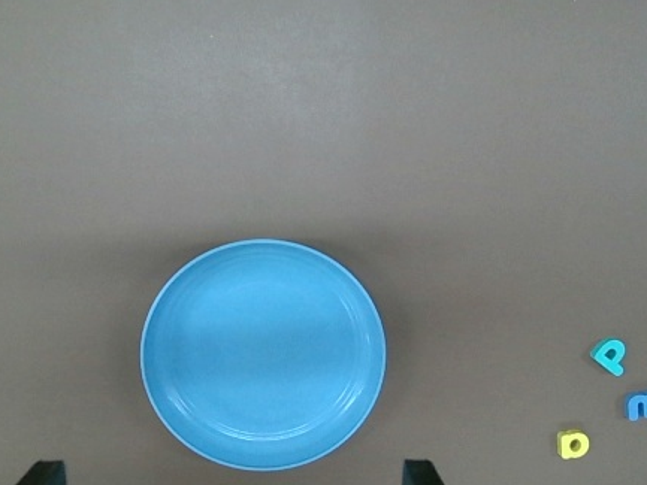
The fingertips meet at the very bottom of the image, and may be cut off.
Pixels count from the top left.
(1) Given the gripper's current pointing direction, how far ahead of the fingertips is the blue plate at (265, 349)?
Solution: Depth-wise, along the approach, the blue plate at (265, 349) lies in front of the fingers by 0.319 metres.
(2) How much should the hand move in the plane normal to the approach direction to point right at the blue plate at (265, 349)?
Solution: The alignment correction needed for the blue plate at (265, 349) in the gripper frame is 0.004 metres right and 0.045 metres down.
